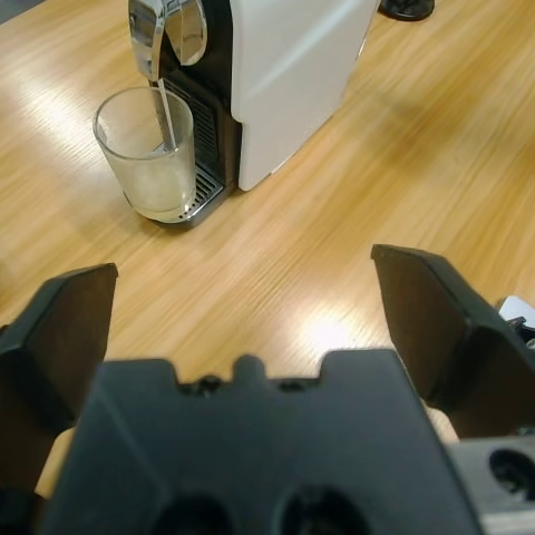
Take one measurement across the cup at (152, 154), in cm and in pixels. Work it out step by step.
Physical size ≈ 6.4 cm
Opposite edges: (106, 157), (193, 152)
Size in pixels = √((193 - 106)² + (157 - 152)²) = 87 px
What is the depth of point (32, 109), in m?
0.381
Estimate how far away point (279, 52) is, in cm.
23.2
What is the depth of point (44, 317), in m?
0.080
